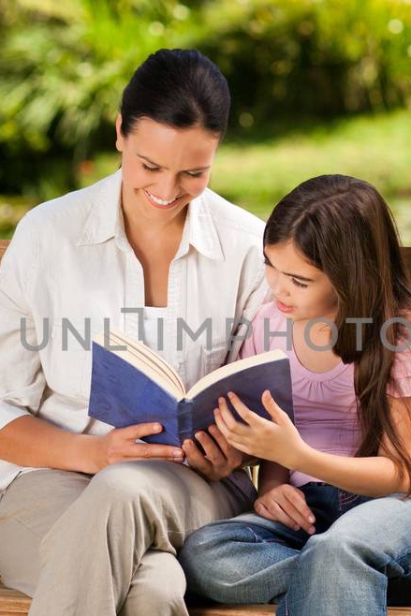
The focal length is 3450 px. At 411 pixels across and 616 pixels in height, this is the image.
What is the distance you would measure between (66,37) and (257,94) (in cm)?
242

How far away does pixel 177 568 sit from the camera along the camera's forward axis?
19.4 ft

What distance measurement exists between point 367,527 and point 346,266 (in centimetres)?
57

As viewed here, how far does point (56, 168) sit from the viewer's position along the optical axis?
26329mm

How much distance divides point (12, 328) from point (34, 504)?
44 cm

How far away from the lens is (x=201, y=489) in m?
6.28

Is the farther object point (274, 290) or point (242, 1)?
point (242, 1)

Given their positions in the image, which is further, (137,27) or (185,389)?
(137,27)

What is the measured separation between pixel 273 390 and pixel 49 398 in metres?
0.80

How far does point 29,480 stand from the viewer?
6423mm

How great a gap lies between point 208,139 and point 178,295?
42cm

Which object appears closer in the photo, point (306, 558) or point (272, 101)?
point (306, 558)

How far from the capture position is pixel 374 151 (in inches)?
1041

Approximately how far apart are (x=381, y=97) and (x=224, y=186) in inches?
137

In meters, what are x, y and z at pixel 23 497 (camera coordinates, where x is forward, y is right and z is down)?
(6.35, -0.33, 0.35)

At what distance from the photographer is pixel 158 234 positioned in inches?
262

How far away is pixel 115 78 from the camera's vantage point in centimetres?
2627

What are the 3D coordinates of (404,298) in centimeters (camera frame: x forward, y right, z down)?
(642, 37, -2)

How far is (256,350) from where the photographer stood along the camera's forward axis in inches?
258

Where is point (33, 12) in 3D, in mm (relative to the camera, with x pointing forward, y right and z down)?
(27777, -1386, -2376)

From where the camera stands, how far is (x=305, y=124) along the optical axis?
2821cm
